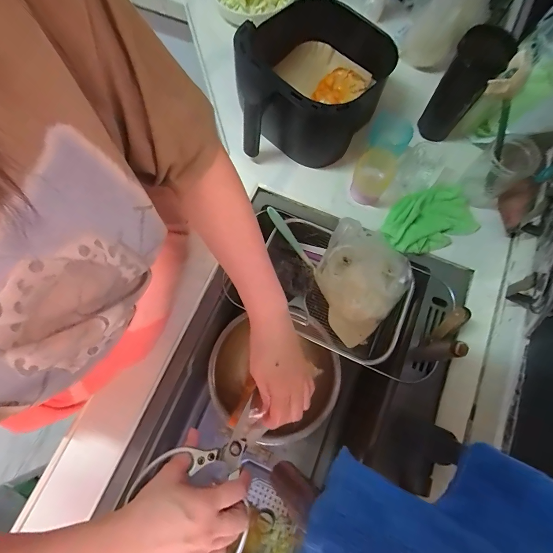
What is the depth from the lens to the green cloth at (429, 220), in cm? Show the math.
Opposite edges: (386, 240), (467, 200)
True span parallel to the image plane ≈ 17.2 cm
Span in the image = sqrt((467 - 386)^2 + (240 - 200)^2) = 90 px
Focal length ≈ 300 px
Distance from the camera = focal length * true span / span in the image = 300 * 17.2 / 90 = 57.3 cm
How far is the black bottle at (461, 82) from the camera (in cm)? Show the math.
Opposite edges: (501, 27), (428, 140)
True span parallel to the image plane ≈ 24.3 cm
Span in the image = sqrt((501 - 428)^2 + (140 - 27)^2) = 135 px
Distance from the camera = focal length * true span / span in the image = 300 * 24.3 / 135 = 54.0 cm
